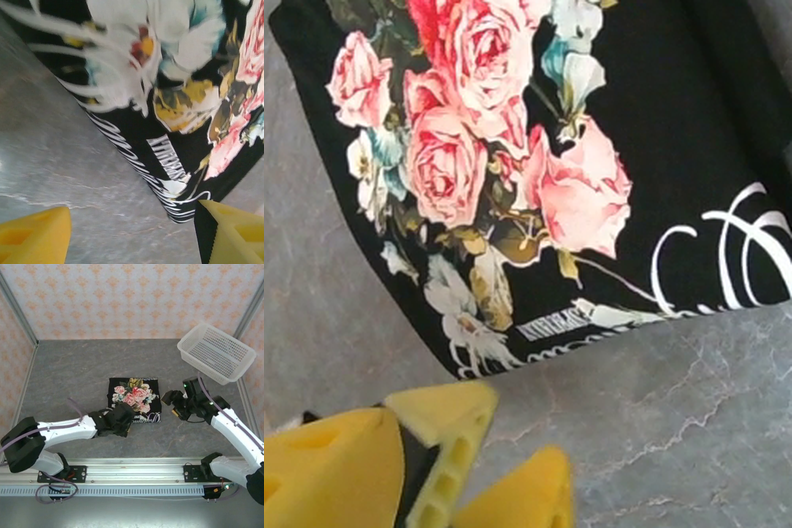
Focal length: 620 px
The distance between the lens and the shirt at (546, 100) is 0.236 m.
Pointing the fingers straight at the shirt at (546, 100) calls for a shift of 0.021 m left and 0.005 m up.
